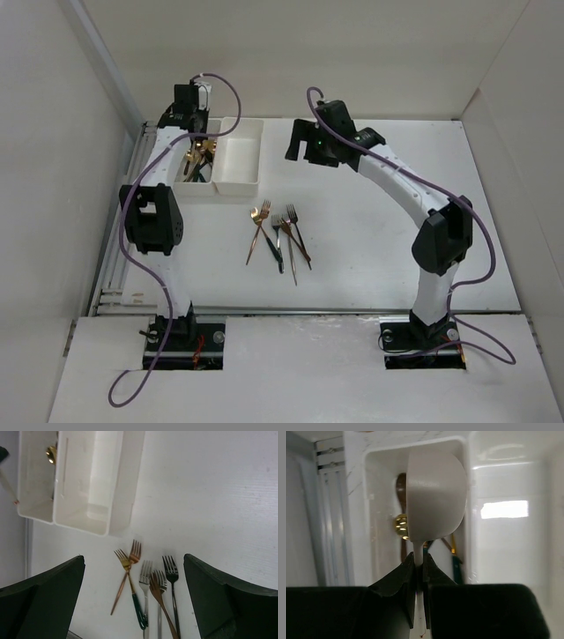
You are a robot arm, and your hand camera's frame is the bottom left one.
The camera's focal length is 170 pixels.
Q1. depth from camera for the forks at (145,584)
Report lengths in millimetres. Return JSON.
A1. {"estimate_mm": 365}

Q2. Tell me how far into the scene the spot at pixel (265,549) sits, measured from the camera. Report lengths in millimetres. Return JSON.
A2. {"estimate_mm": 276}

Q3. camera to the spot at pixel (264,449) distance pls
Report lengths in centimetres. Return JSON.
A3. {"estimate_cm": 26.5}

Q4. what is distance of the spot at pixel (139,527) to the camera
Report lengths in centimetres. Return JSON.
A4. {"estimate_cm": 37.6}

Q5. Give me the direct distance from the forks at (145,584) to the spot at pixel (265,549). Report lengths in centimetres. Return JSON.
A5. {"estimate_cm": 22.7}

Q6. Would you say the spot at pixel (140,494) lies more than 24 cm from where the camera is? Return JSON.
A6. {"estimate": true}

